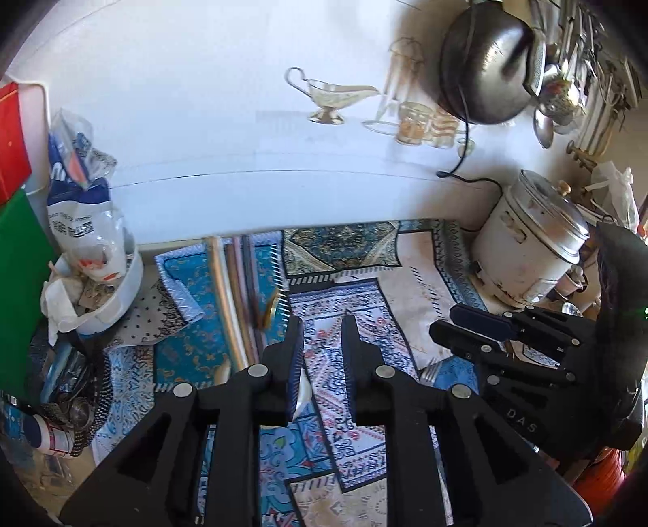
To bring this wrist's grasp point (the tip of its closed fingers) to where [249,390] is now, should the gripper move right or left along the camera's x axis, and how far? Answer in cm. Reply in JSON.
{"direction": "left", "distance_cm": 2.3}

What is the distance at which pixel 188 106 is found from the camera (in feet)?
0.787

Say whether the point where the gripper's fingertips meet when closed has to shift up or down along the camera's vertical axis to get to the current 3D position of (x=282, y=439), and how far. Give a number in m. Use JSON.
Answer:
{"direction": "down", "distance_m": 0.196}

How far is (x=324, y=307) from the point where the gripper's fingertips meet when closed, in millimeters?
283

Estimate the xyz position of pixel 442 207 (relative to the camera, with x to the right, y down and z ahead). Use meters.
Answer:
(0.266, -0.120, 0.508)

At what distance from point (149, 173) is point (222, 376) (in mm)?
301

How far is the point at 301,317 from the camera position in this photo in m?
0.393

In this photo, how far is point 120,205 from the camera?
0.300 m

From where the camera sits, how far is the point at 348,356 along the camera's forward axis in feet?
0.297

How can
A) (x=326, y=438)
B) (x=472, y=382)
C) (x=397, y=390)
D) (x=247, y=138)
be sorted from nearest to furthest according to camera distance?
(x=397, y=390)
(x=326, y=438)
(x=247, y=138)
(x=472, y=382)

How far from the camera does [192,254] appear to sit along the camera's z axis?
39.6cm

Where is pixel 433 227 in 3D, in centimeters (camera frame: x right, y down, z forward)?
(25.1, -7.7, 53.2)

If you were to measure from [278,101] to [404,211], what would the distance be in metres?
0.330

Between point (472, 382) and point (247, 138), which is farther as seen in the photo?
point (472, 382)

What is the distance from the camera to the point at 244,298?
0.769 ft

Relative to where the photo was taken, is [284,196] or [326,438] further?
[284,196]

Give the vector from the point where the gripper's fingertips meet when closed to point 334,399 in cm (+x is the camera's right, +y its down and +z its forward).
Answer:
(1.4, 15.8, 18.0)

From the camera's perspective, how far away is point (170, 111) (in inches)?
9.24

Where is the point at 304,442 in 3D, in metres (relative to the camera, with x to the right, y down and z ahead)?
(-0.026, 0.236, 0.261)

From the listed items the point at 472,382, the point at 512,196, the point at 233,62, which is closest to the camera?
the point at 233,62

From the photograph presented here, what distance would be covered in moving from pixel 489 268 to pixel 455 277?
0.281 feet

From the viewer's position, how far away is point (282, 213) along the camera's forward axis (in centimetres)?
41.9

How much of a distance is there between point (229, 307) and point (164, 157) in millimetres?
242

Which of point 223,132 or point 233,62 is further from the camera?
point 223,132

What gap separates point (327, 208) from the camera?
1.430ft

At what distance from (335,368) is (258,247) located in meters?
0.246

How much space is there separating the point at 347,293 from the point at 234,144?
1.010 feet
